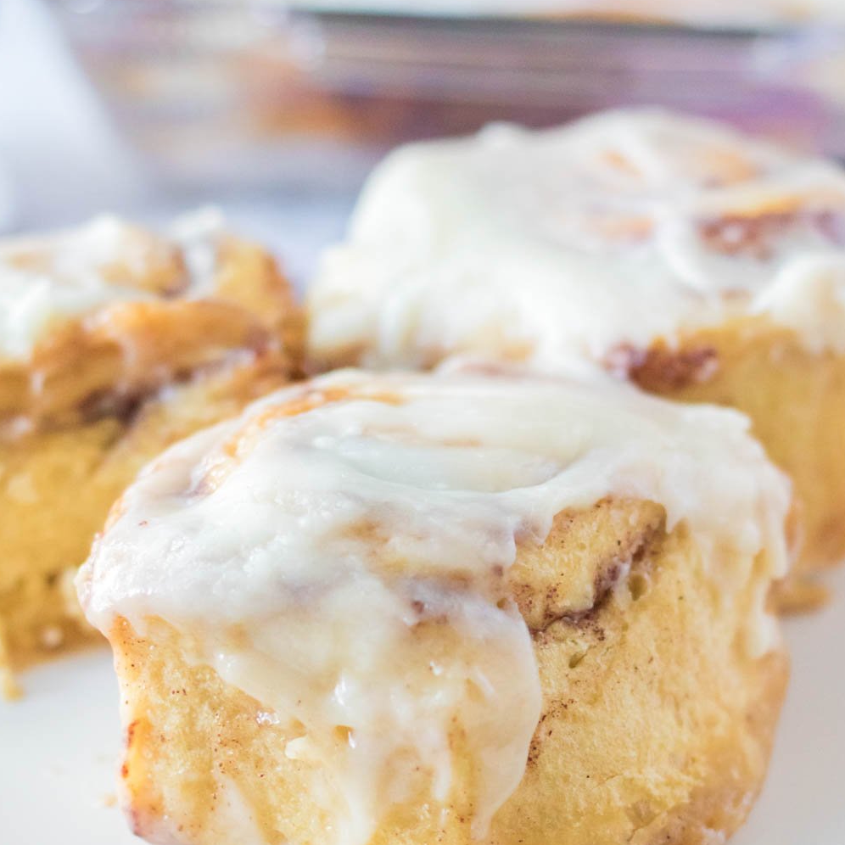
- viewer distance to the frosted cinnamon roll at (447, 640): 0.29 m.
